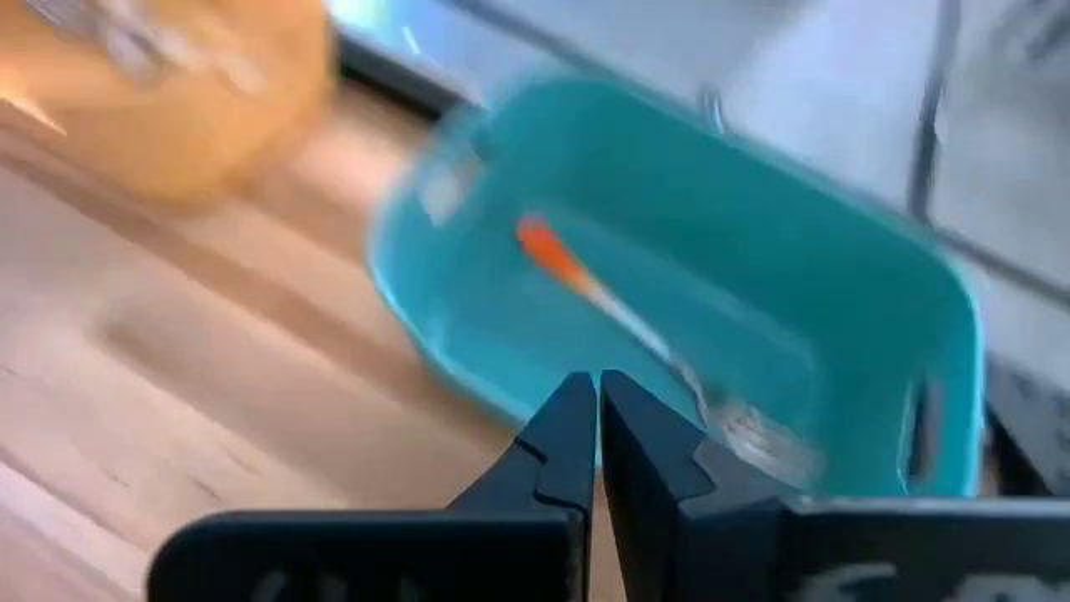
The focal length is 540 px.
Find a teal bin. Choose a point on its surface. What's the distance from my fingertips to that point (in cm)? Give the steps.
Where the fingertips would meet: pixel (596, 393), depth ≈ 10.9 cm
Teal bin: pixel (789, 285), depth ≈ 26.0 cm
Forward = object depth - fingertip depth = 26.0 - 10.9 = 15.1 cm
Right of the fingertips ≈ 10.8 cm
Down from the fingertips ≈ -2.7 cm
Distance = √(forward² + right² + down²) = √(15.1² + 10.8² + (-2.7)²) = 18.8 cm
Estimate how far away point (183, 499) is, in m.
0.19
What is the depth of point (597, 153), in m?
0.26
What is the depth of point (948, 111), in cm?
204.0
